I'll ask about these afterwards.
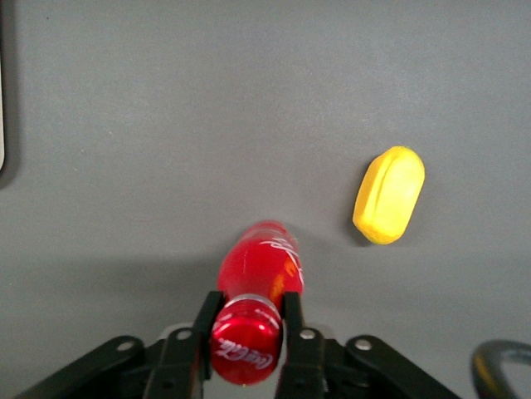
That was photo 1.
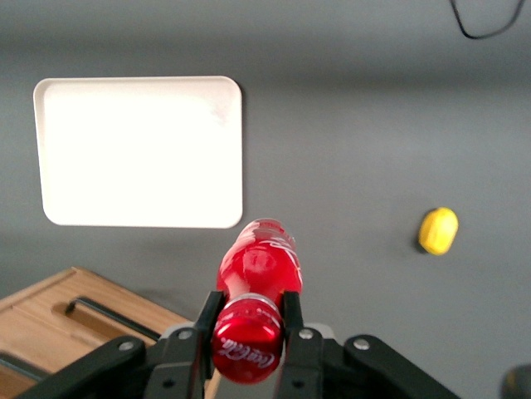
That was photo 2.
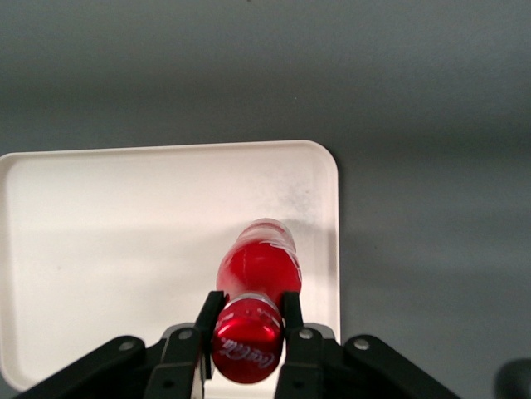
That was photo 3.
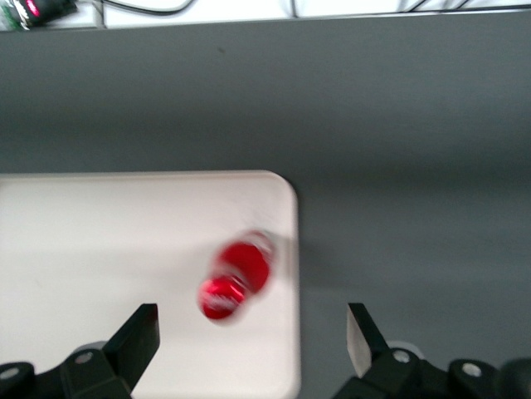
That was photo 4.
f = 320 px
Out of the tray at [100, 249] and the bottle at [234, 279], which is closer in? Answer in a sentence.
The nearer to the camera, of the tray at [100, 249] and the bottle at [234, 279], is the bottle.
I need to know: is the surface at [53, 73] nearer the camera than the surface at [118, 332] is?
No
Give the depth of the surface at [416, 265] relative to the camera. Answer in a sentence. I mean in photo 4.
The surface at [416, 265] lies at roughly 37.4 cm from the camera.
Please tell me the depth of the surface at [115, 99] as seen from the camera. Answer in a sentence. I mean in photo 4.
The distance between the lens and the surface at [115, 99] is 37.5 cm.
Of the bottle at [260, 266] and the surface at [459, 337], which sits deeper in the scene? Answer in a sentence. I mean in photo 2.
Out of the bottle at [260, 266] and the surface at [459, 337], the one further from the camera is the surface at [459, 337].
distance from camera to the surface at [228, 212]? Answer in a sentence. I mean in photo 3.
The surface at [228, 212] sits 32.3 cm from the camera.
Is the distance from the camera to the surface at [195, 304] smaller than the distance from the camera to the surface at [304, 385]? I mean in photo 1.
No
